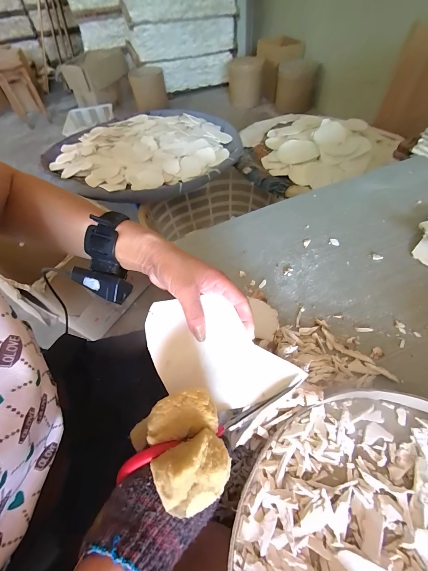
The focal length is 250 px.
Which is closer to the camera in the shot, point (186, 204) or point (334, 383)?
point (334, 383)

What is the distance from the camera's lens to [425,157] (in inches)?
21.54

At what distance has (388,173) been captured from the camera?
513 millimetres

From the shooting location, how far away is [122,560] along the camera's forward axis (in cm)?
15.9

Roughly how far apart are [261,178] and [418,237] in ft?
2.164

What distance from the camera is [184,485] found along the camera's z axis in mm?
166

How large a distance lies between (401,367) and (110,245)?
38.9cm

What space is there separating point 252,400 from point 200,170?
1028 millimetres

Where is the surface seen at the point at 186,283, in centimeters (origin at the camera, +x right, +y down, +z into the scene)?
(-2.9, -0.3, 26.4)

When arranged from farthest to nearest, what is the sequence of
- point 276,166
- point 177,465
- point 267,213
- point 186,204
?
1. point 186,204
2. point 276,166
3. point 267,213
4. point 177,465

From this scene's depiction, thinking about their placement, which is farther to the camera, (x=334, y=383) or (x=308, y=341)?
(x=308, y=341)

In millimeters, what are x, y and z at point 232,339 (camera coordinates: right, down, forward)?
(21, 62, 286)

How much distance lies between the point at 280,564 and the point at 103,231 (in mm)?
362

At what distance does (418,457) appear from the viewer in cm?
25.7

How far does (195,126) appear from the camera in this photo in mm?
1270

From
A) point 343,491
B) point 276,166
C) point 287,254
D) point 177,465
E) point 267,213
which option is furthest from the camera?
point 276,166

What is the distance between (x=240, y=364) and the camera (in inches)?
10.86

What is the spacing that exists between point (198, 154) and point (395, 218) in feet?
2.984

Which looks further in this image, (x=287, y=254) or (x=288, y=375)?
(x=287, y=254)

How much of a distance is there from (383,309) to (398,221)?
20.2cm

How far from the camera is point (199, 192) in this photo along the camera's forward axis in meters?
1.173

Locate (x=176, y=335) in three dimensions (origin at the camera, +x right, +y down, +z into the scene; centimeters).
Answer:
(-4.2, 5.6, 27.9)

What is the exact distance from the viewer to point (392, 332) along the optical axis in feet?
1.127
